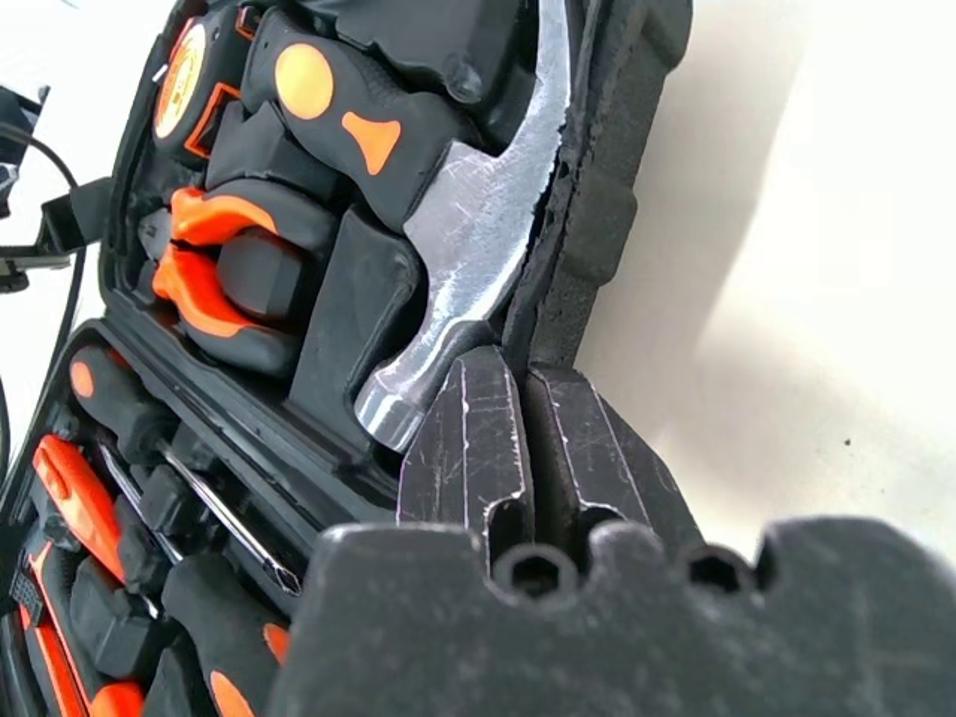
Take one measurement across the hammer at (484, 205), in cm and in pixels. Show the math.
Actual span ≈ 7.9 cm
Opposite edges: (366, 430), (568, 47)
Apparent span = √((568 - 366)² + (430 - 47)²) = 433 px
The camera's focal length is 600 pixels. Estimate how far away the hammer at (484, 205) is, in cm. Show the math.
Distance from the camera = focal length × actual span / apparent span = 600 × 7.9 / 433 = 10.9 cm
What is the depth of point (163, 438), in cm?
19.6
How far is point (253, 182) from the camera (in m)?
0.167
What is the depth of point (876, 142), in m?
0.111
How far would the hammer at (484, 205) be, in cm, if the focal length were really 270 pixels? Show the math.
Distance from the camera = focal length × actual span / apparent span = 270 × 7.9 / 433 = 4.9 cm
